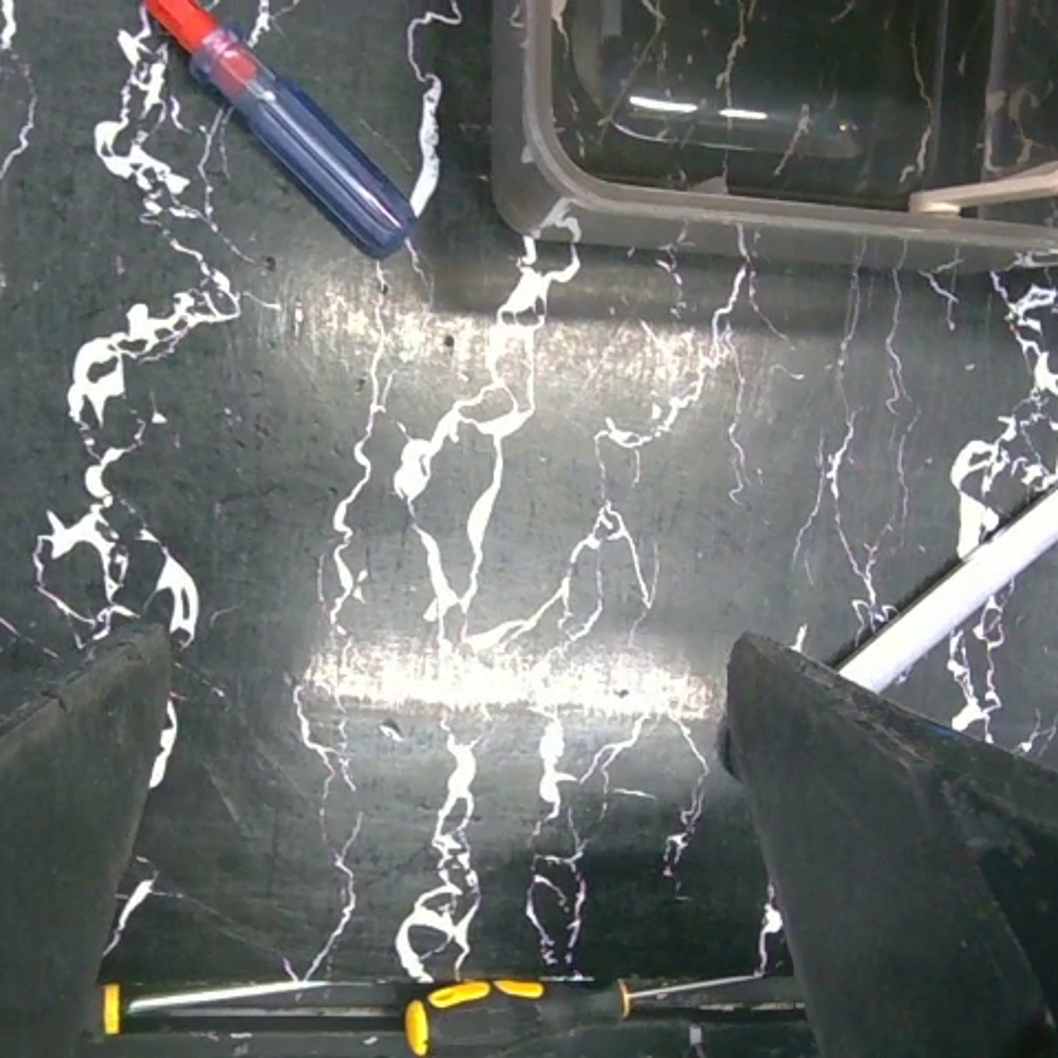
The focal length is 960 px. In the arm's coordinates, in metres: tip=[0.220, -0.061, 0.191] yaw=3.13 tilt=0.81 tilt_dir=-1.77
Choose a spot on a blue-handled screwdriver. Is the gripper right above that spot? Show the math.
Blue-handled screwdriver: pixel (294, 122)
Going straight down, the gripper lands at: (349, 547)
Gap right in the image ≈ -0.019 m
Gap up in the image ≈ 0.133 m
Image right, in the arm's axes = (cos(yaw), sin(yaw)) = (cos(3.13), sin(3.13)) = (-1.000, 0.012)
Image up, in the arm's axes = (-sin(yaw), cos(yaw)) = (-0.012, -1.000)
Move = gap right · image right + gap up · image up = -0.019 · (-1.000, 0.012) + 0.133 · (-0.012, -1.000) = (0.017, -0.133) m
Target = tip + move = (0.220, -0.061) + (0.017, -0.133) = (0.237, -0.194) m
Distance to move = √(0.017² + (-0.133)²) = 0.134 m
Lined up (within 0.02 m)? 0.134 ≥ 0.02, so no
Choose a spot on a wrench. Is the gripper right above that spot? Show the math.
Wrench: pixel (1041, 541)
Going straight down, the gripper lands at: (349, 547)
Gap right in the image ≈ 0.266 m
Gap up in the image ≈ 0.000 m
Image right, in the arm's axes = (cos(yaw), sin(yaw)) = (cos(3.13), sin(3.13)) = (-1.000, 0.012)
Image up, in the arm's axes = (-sin(yaw), cos(yaw)) = (-0.012, -1.000)
Move = gap right · image right + gap up · image up = 0.266 · (-1.000, 0.012) + 0.000 · (-0.012, -1.000) = (-0.266, 0.003) m
Target = tip + move = (0.220, -0.061) + (-0.266, 0.003) = (-0.046, -0.058) m
Distance to move = √((-0.266)² + 0.003²) = 0.266 m
Lined up (within 0.02 m)? 0.266 ≥ 0.02, so no
